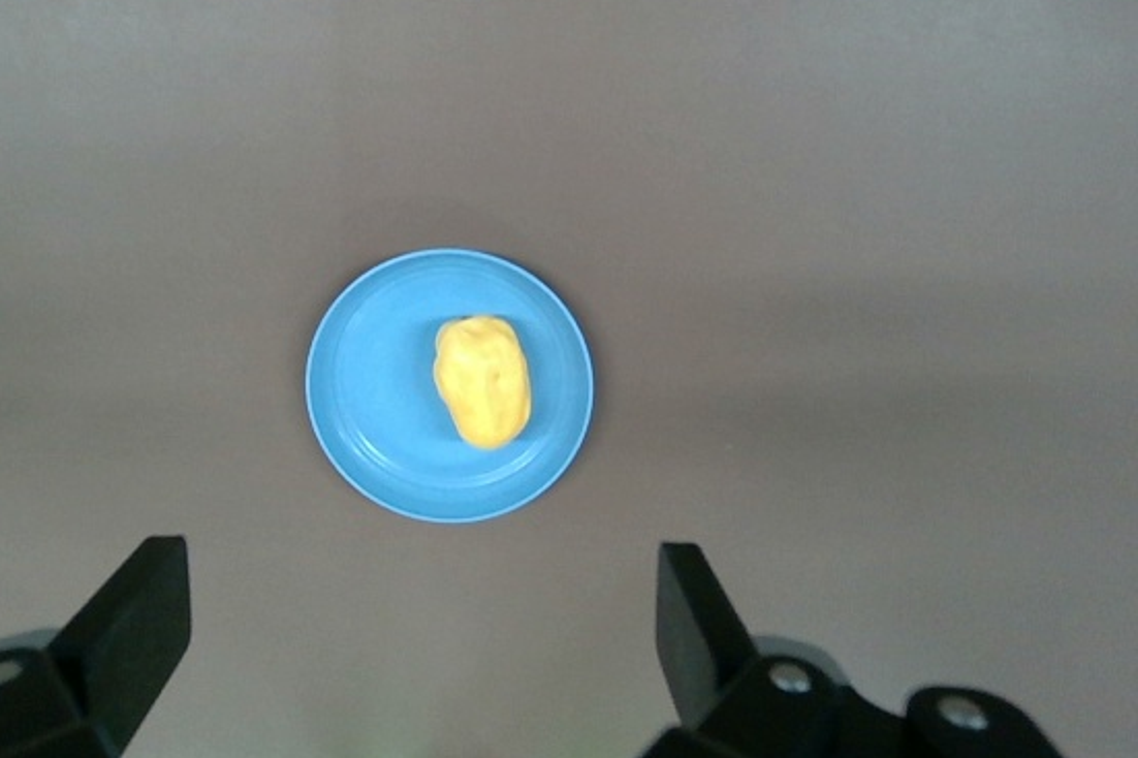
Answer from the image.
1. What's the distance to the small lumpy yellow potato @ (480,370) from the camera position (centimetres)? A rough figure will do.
Estimated at 51 cm.
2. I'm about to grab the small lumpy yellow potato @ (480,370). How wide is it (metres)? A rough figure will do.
I'd put it at 0.06 m.
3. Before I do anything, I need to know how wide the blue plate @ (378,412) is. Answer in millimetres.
Looks like 198 mm.
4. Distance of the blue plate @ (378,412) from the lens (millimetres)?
About 569 mm.
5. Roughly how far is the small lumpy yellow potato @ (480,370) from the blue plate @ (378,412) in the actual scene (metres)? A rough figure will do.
Best guess: 0.10 m.
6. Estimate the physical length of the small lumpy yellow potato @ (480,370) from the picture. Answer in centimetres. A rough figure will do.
It measures roughly 9 cm.
